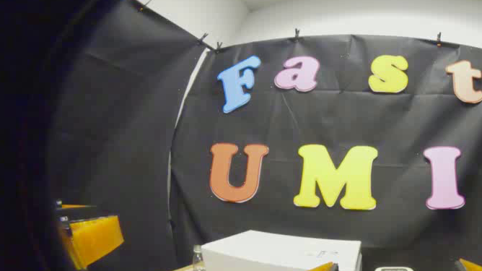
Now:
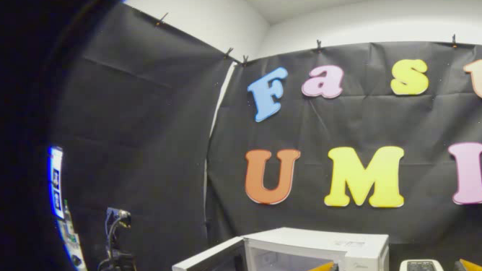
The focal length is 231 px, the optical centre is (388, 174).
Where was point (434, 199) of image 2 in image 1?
[407, 202]
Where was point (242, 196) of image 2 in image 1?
[207, 193]
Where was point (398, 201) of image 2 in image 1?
[370, 203]
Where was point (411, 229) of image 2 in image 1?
[382, 233]
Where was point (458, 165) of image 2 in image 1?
[433, 169]
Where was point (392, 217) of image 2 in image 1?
[363, 220]
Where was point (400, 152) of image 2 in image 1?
[373, 152]
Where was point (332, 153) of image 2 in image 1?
[302, 150]
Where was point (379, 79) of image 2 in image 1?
[356, 74]
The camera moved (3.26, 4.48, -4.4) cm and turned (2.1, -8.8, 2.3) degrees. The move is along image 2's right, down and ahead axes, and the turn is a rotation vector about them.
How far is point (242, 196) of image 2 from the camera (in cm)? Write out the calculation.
Match in image 1: (207, 193)
Lens distortion: too large to triangulate
Estimated depth ≈ 103.2 cm
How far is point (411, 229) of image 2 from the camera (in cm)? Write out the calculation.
Match in image 1: (382, 233)
Lens distortion: too large to triangulate
Estimated depth ≈ 98.9 cm
